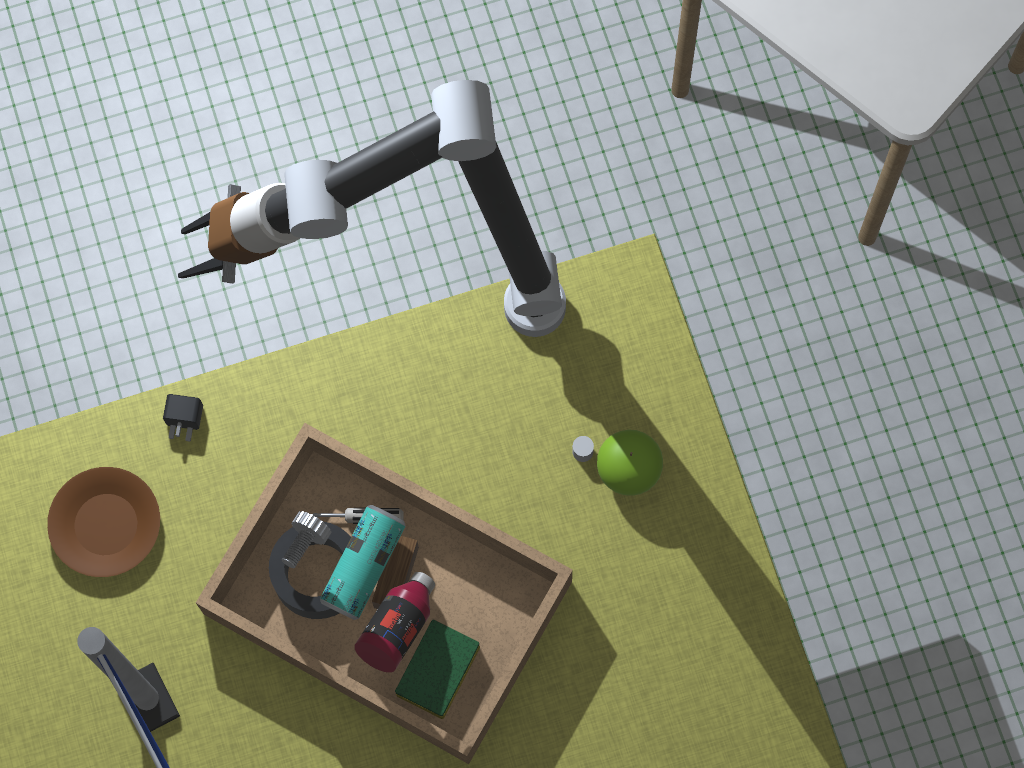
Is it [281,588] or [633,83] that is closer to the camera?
[281,588]

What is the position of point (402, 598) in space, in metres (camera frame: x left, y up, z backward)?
(0.132, -0.259, -3.044)

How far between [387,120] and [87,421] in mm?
981

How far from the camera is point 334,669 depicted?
119.89 inches

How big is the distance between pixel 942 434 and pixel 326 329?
3.148 ft

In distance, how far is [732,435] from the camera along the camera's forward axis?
3.86m

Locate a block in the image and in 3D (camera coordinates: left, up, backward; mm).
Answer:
(396, 569), at (142, -228, -3109)

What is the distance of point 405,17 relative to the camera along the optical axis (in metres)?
4.05

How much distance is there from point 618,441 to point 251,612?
50.3 cm

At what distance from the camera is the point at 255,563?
315.6 cm

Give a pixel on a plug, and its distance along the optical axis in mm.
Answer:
(182, 414), 3175 mm

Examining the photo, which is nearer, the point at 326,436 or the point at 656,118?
the point at 326,436

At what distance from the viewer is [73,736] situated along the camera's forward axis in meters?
3.10

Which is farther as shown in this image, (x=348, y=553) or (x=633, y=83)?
(x=633, y=83)

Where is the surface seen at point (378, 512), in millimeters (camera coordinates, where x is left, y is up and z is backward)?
(161, -155, -3054)

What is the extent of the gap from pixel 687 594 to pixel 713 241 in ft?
3.09

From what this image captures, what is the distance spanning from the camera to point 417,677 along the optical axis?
121.39 inches

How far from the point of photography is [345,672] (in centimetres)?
311.7

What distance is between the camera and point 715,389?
12.719ft
